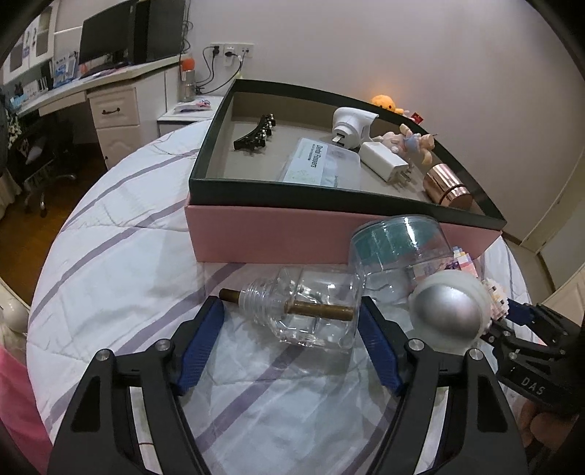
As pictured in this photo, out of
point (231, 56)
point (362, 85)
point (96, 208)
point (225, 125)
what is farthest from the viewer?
point (362, 85)

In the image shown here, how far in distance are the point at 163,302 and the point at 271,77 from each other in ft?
4.286

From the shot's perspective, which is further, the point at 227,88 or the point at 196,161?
the point at 227,88

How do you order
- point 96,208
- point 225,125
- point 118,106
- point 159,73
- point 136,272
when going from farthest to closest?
point 159,73 > point 118,106 > point 225,125 > point 96,208 > point 136,272

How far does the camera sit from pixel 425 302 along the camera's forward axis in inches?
3.12

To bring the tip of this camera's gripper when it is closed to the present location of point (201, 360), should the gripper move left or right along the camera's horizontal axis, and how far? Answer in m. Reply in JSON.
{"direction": "left", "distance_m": 0.035}

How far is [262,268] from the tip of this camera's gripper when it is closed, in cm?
2.4

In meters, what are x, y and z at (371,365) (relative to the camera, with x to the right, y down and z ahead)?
(0.048, 0.071, 0.106)

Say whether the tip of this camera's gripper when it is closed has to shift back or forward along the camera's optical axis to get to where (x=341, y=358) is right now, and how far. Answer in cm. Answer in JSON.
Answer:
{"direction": "back", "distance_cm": 2.3}

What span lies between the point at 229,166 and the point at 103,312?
0.513 feet

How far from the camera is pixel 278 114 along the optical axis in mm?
271

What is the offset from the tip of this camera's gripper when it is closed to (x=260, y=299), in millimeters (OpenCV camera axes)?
(-13, -6, -25)

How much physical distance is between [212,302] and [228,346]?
2.4cm

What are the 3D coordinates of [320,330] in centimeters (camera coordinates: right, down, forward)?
(1.6, 4.4, 10.3)

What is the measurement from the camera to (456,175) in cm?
21.5

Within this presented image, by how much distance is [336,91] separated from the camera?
1.054 m

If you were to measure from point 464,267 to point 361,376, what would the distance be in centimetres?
10.1

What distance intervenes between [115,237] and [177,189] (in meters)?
0.065

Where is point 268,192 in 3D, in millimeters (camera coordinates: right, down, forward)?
(-8, -22, 100)

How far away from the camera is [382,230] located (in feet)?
0.366

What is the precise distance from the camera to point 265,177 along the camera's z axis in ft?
0.624

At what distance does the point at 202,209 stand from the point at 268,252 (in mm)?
47

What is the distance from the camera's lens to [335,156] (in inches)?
6.74

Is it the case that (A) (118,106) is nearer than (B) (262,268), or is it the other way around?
(B) (262,268)

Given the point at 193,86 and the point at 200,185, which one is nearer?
the point at 200,185

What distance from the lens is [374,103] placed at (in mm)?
976

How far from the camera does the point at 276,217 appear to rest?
10.9 cm
